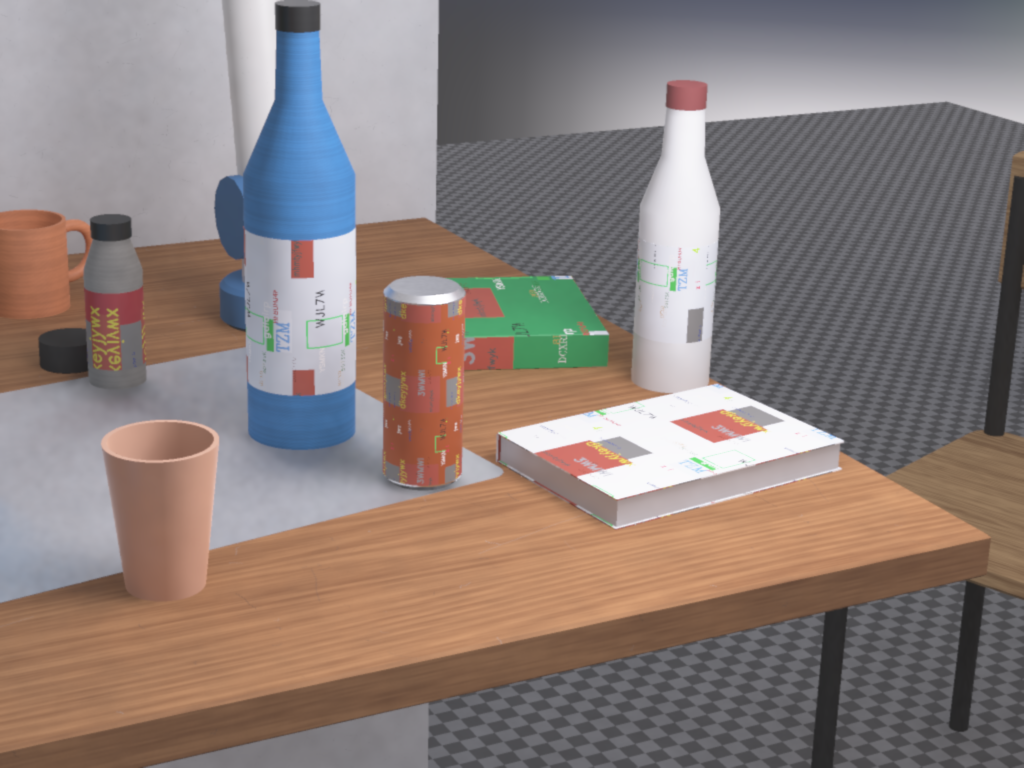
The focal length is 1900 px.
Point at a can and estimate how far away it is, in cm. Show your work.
Pixel: (423, 382)
Edges: (424, 276), (424, 489)
Apparent size = 489 - 276 = 213 px
Physical size ≈ 14.0 cm
Distance from the camera = focal length * physical size / apparent size = 1900 * 14.0 / 213 = 124.9 cm
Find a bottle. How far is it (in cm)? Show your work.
Pixel: (677, 253)
Edges: (638, 234), (717, 238)
Apparent size = sqrt((717 - 638)^2 + (238 - 234)^2) = 79 px
Physical size ≈ 5.9 cm
Distance from the camera = focal length * physical size / apparent size = 1900 * 5.9 / 79 = 141.9 cm
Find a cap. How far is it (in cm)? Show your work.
Pixel: (63, 351)
Edges: (39, 352), (86, 350)
Apparent size = sqrt((86 - 39)^2 + (352 - 350)^2) = 47 px
Physical size ≈ 3.6 cm
Distance from the camera = focal length * physical size / apparent size = 1900 * 3.6 / 47 = 145.5 cm
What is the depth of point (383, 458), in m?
1.266
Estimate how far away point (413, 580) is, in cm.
112.9
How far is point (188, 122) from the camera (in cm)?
177.3
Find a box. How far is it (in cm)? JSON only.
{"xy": [530, 324], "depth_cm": 150.7}
